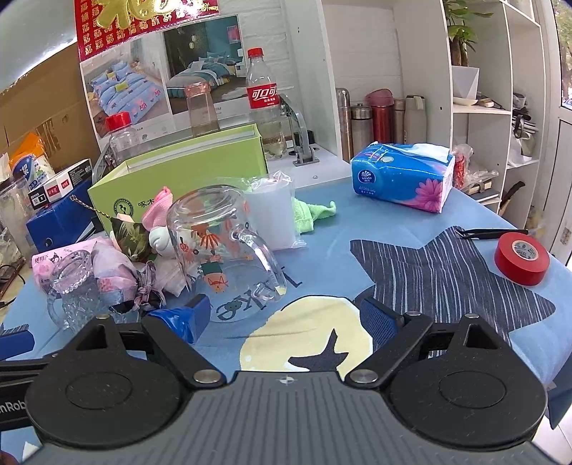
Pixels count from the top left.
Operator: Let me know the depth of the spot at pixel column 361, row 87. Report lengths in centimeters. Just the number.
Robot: 63.1
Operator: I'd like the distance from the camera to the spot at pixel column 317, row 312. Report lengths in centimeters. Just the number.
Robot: 21.3
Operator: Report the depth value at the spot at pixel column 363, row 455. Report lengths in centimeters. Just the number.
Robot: 3.3
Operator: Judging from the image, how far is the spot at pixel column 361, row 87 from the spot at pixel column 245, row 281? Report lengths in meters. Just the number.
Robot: 0.652
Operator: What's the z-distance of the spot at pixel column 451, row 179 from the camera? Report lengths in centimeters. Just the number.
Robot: 32.6
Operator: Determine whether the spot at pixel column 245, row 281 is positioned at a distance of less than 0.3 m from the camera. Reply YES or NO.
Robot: YES
